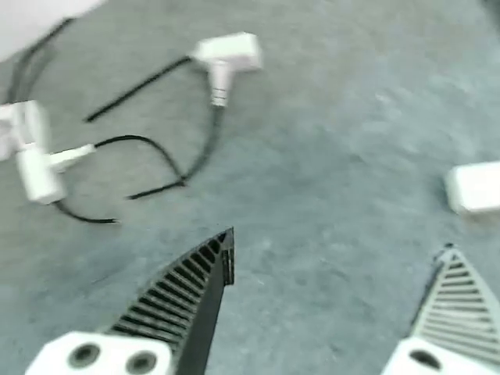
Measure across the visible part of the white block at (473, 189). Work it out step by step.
Physical span ≈ 3.4 cm
Edges: (471, 163), (476, 213)
Span in the image = √((476 − 471)² + (213 − 163)²) = 50 px
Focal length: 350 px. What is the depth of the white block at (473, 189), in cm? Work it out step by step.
Distance from the camera = focal length × physical span / span in the image = 350 × 3.4 / 50 = 23.8 cm
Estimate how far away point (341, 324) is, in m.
0.255
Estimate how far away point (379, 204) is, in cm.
26.7
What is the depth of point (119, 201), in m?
0.324
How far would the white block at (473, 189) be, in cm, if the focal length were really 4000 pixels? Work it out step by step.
Distance from the camera = focal length × physical span / span in the image = 4000 × 3.4 / 50 = 272.0 cm
